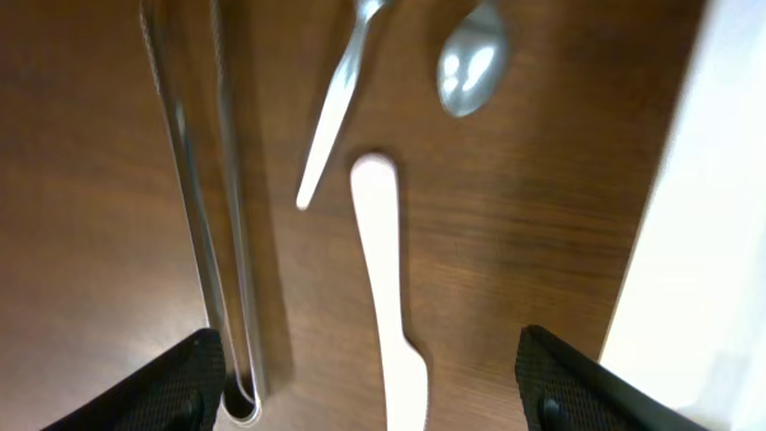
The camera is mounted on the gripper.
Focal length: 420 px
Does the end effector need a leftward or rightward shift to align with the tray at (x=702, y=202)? right
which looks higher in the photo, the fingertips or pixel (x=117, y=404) The fingertips.
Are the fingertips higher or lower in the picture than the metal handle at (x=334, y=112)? Lower.
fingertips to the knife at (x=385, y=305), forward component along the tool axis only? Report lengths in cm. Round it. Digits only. 10
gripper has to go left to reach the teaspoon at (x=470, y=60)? No.
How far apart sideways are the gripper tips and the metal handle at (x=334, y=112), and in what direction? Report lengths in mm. 19 left
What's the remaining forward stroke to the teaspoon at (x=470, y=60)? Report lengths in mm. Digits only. 124
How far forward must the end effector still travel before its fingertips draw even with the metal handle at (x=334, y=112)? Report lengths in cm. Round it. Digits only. 14
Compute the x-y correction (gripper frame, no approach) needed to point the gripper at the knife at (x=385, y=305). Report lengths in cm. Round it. 1 right, then 7 down
